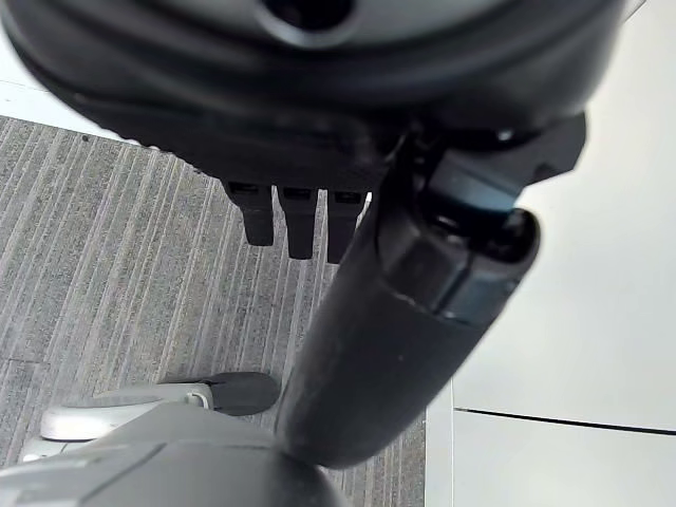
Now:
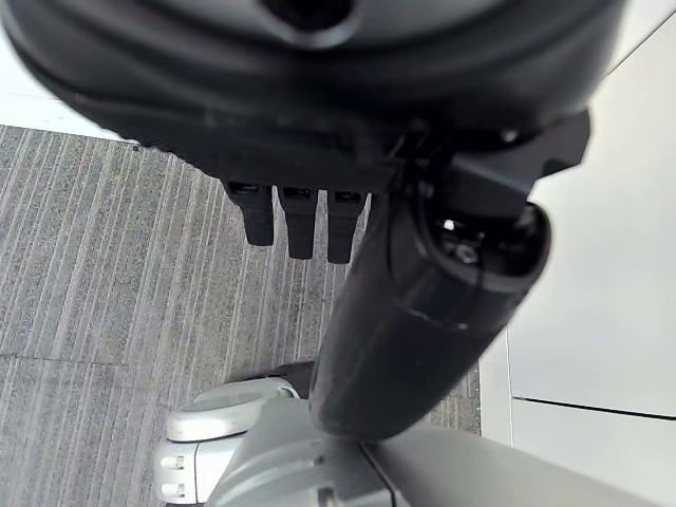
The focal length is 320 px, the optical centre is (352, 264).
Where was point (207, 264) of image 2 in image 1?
[150, 261]
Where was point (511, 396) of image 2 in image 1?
[453, 409]
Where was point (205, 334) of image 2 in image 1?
[140, 334]
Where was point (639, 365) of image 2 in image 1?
[563, 372]
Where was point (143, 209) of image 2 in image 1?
[85, 200]
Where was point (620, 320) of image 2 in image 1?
[547, 328]
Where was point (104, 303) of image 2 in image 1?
[30, 296]
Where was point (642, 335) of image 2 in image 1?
[565, 342]
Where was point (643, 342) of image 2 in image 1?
[566, 349]
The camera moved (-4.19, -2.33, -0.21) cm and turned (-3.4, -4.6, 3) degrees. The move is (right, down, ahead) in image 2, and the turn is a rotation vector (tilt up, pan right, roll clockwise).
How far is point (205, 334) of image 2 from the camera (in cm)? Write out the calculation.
In image 1: (140, 334)
Lens distortion: small
Corrected for the turn = (140, 334) rotated by (3.4, 4.6, -3) degrees = (181, 321)
Shift in x = 181 - 205 = -24 px
Pixels from centre = 181 - 352 = -171 px
Depth = (focal length × move right - pixels from centre × move ahead) / shift = (320 × (-4.19) - (-171) × (-0.21)) / (-24) = (-1340.8 - 35.91) / (-24) = -1376.71 / (-24) = 57.4 cm
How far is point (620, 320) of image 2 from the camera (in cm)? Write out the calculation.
In image 1: (547, 328)
Lens distortion: small
Corrected for the turn = (547, 328) rotated by (3.4, 4.6, -3) degrees = (585, 300)
Shift in x = 585 - 620 = -35 px
Pixels from centre = 585 - 352 = 233 px
Depth = (focal length × move right - pixels from centre × move ahead) / shift = (320 × (-4.19) - 233 × (-0.21)) / (-35) = (-1340.8 - (-48.93)) / (-35) = -1291.87 / (-35) = 36.9 cm
